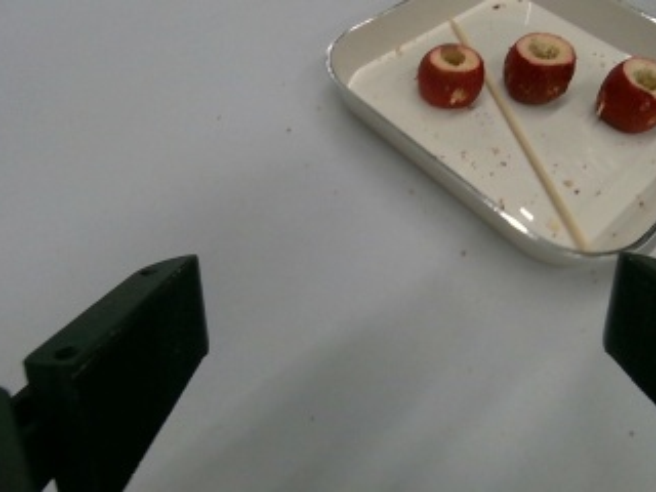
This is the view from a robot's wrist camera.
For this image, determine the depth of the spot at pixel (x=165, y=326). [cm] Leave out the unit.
7.9
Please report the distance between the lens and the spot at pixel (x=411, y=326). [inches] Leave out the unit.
5.8
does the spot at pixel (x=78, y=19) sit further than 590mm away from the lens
No
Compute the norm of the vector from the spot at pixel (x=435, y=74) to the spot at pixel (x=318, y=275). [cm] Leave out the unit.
10.0
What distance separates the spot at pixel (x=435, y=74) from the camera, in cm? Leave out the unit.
18.5
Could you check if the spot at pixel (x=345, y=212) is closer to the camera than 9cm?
No
